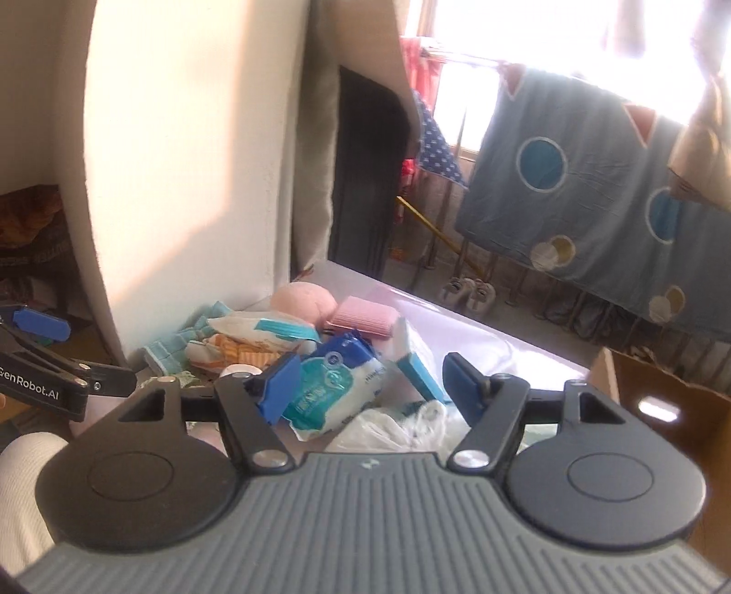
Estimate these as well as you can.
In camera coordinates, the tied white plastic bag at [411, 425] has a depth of 12.0 inches.
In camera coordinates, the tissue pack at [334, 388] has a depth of 14.2 inches.
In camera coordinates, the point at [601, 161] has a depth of 41.3 inches.
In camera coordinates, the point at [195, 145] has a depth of 13.3 inches.
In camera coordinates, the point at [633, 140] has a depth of 37.0 inches.
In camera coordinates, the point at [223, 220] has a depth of 16.7 inches.
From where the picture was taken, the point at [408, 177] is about 62.3 inches away.
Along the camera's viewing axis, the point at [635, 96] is 38.0 inches out.
